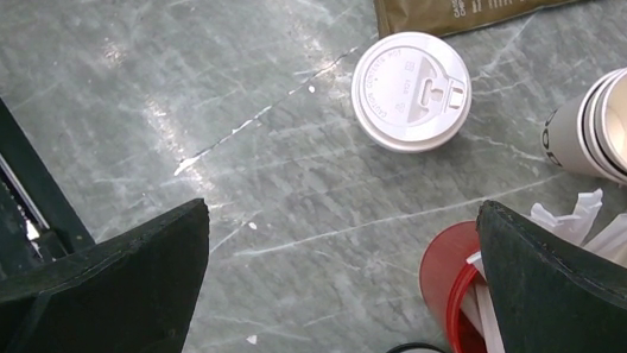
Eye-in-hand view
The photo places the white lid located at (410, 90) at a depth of 33.8 centimetres.
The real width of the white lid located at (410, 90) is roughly 8.8 centimetres.
